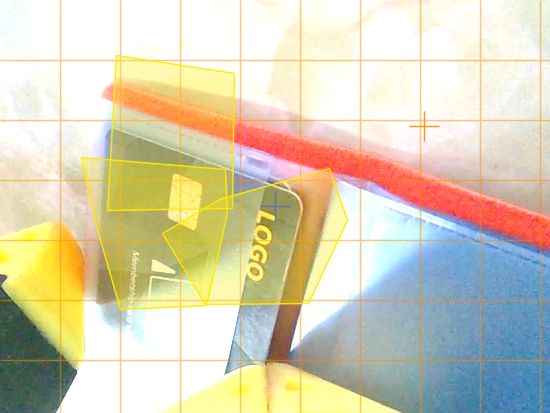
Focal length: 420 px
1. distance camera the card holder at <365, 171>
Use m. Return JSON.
{"result_m": 0.080}
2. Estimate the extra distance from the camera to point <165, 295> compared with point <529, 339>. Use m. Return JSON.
{"result_m": 0.042}
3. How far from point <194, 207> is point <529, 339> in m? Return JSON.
{"result_m": 0.071}
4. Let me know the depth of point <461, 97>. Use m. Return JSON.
{"result_m": 0.071}
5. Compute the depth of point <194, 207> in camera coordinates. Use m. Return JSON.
{"result_m": 0.099}
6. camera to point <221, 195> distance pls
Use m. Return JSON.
{"result_m": 0.094}
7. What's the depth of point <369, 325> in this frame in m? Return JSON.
{"result_m": 0.083}
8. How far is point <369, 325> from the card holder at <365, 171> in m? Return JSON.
{"result_m": 0.030}
